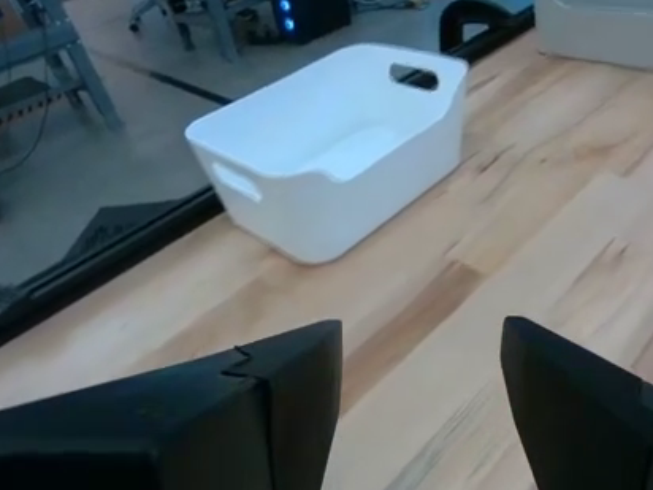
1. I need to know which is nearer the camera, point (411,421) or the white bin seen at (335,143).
point (411,421)
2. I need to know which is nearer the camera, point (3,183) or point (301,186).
point (301,186)
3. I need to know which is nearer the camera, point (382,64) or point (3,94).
point (382,64)
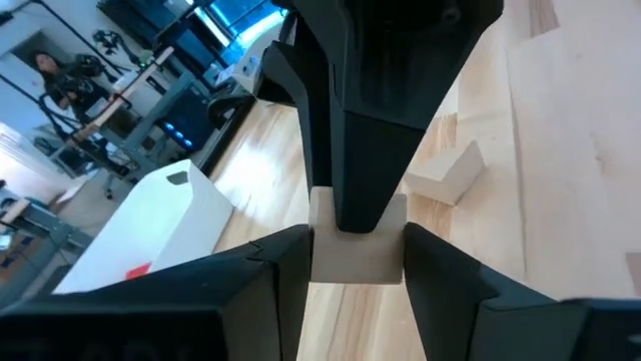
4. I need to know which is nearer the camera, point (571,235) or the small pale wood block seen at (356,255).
the small pale wood block seen at (356,255)
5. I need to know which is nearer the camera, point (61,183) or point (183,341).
point (183,341)
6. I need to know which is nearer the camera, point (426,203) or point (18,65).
point (426,203)
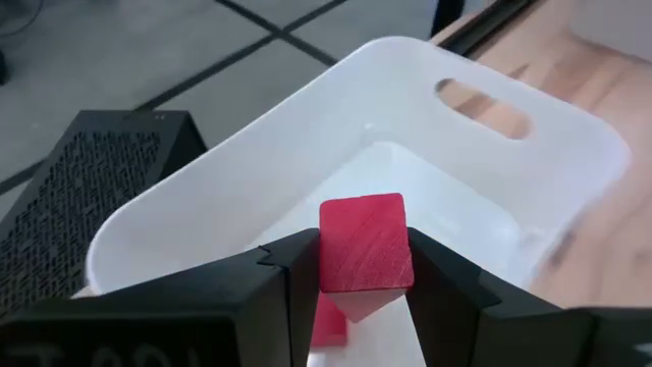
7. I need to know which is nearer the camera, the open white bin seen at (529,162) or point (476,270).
point (476,270)
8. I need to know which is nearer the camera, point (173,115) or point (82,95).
point (173,115)
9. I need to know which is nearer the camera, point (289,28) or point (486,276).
point (486,276)
